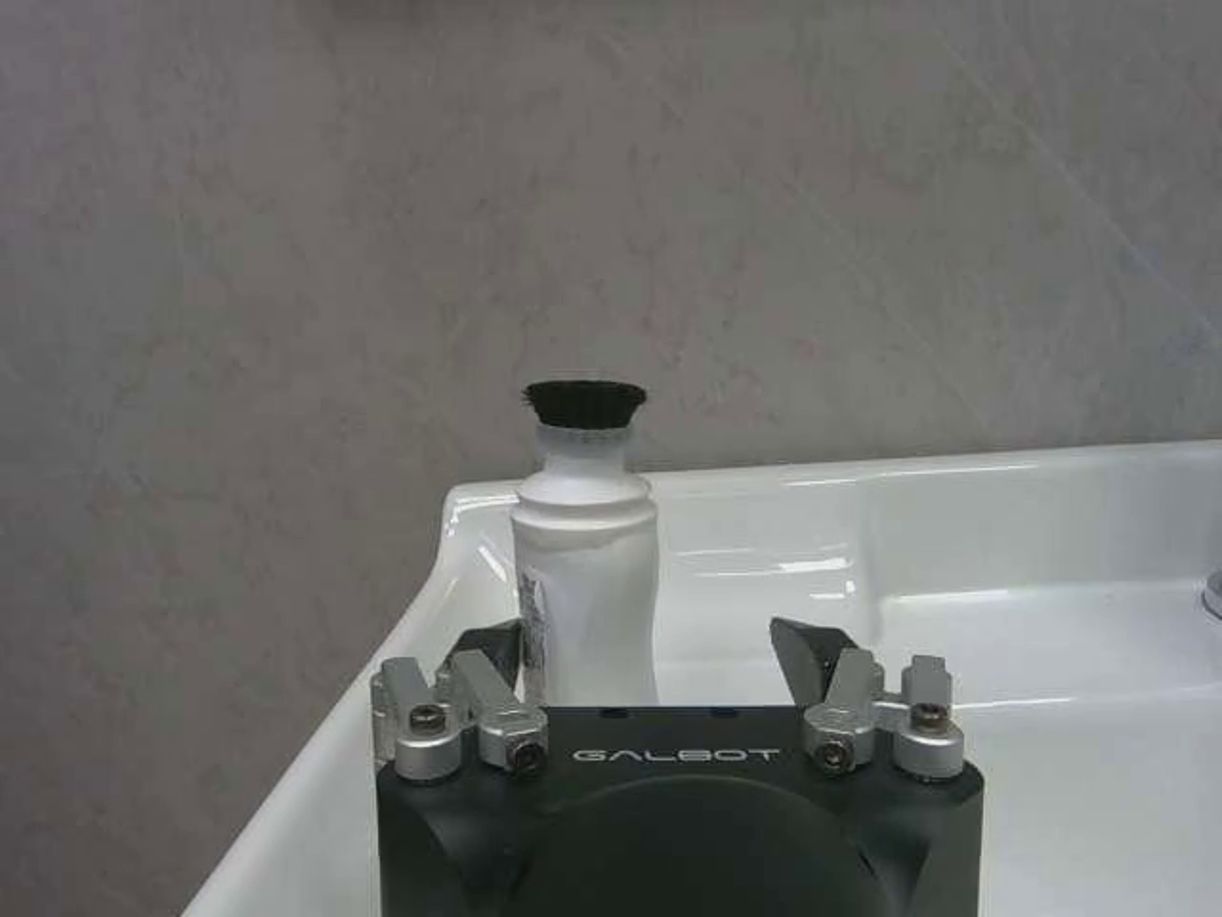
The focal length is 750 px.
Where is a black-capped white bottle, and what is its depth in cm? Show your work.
Location: (587, 583)
Opposite edges: (514, 542), (657, 542)
Size in the image = 657 - 514 = 143 px
Real size ≈ 3.8 cm
Depth = focal length × real size / size in the image = 750 × 3.8 / 143 = 19.9 cm
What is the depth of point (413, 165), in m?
0.393
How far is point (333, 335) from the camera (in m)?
0.419
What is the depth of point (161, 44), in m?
0.387
